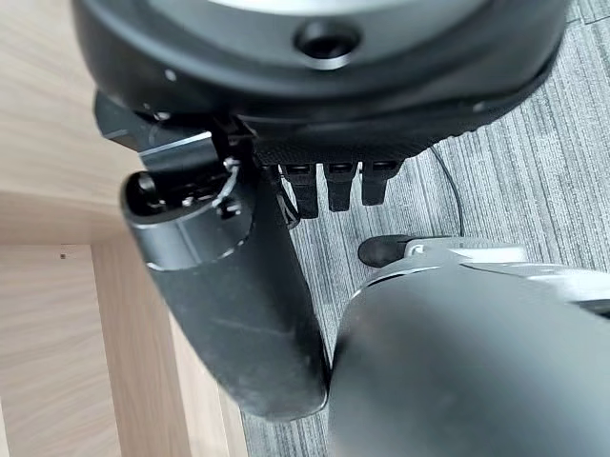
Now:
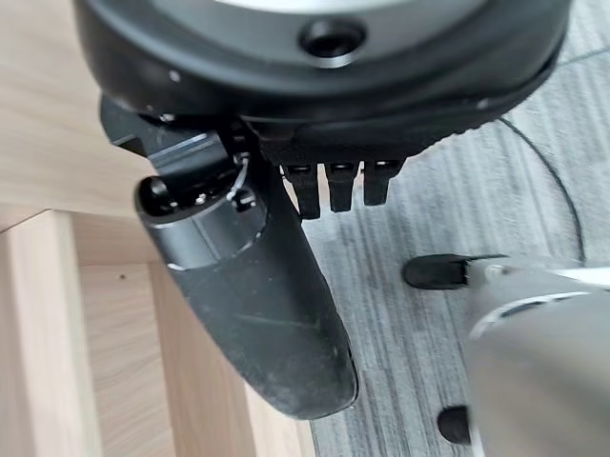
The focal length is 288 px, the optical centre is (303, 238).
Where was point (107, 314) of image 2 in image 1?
[44, 291]
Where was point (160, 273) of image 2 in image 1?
[102, 253]
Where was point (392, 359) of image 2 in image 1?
hidden
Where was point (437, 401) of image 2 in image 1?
hidden
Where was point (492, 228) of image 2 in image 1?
[389, 212]
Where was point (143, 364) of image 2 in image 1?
[82, 337]
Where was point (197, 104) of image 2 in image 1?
on the gripper
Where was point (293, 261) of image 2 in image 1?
on the gripper
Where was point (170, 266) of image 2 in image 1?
on the gripper
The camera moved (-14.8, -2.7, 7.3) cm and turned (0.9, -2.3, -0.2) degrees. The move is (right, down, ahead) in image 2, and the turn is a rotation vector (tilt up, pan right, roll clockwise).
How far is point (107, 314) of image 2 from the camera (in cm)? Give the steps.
In image 1: (44, 291)
Lens distortion: small
With the camera's turn undone = (44, 291) rotated by (-0.9, 2.3, 0.2) degrees = (63, 293)
Disparity in x = 63 - 107 = -44 px
Pixels from centre = 63 - 303 = -240 px
Depth = (focal length * move right - pixels from centre * move ahead) / disparity = (288 * (-14.8) - (-240) * 7.3) / (-44) = (-4262.4 - (-1752)) / (-44) = -2510.4 / (-44) = 57.1 cm
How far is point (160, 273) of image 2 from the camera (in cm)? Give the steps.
In image 1: (102, 253)
Lens distortion: small
With the camera's turn undone = (102, 253) rotated by (-0.9, 2.3, 0.2) degrees = (119, 256)
Disparity in x = 119 - 160 = -41 px
Pixels from centre = 119 - 303 = -184 px
Depth = (focal length * move right - pixels from centre * move ahead) / disparity = (288 * (-14.8) - (-184) * 7.3) / (-41) = (-4262.4 - (-1343.2)) / (-41) = -2919.2 / (-41) = 71.2 cm
